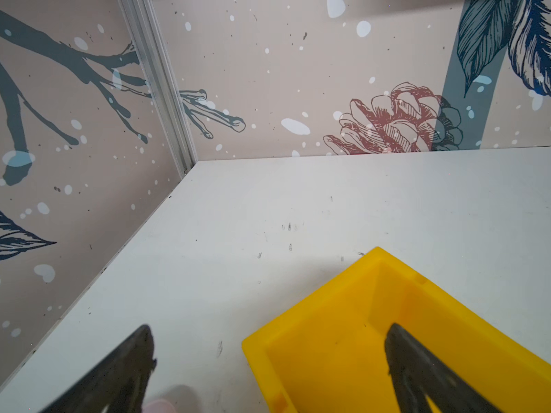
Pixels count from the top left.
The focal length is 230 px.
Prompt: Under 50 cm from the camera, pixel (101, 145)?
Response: Yes.

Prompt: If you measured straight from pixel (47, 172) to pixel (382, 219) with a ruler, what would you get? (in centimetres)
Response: 44.8 cm.

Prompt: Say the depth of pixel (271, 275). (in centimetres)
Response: 26.7 cm.

